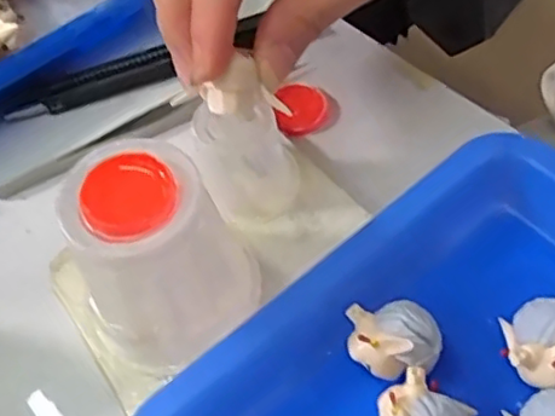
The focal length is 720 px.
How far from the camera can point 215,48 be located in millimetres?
223

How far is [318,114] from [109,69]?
0.310 ft

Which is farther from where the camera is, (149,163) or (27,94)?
(27,94)

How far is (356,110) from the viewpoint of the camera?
0.977 ft

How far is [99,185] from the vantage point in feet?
0.660

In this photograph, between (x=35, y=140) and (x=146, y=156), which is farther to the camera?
(x=35, y=140)

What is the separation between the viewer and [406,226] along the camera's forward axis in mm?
237

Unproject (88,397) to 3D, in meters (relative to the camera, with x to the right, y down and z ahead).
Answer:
(-0.062, 0.063, 0.242)

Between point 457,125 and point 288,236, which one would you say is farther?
point 457,125

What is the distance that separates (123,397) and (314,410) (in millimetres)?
61

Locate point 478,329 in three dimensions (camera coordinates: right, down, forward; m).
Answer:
(0.067, 0.040, 0.237)

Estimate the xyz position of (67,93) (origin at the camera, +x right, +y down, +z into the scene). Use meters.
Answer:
(-0.089, -0.048, 0.311)

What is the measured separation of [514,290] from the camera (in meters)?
0.244

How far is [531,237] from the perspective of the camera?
0.253 metres

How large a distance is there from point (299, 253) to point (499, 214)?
7.4cm

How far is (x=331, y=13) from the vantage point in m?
0.239

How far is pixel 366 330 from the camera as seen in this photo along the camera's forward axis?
8.66 inches

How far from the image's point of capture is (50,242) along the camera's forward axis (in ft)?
0.908

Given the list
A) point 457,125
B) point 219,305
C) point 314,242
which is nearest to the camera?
point 219,305

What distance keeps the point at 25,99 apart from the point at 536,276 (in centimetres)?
21.9

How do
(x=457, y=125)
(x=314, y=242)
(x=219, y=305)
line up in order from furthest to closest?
(x=457, y=125) → (x=314, y=242) → (x=219, y=305)

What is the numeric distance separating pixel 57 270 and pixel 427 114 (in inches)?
6.08

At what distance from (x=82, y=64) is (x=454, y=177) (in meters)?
0.168
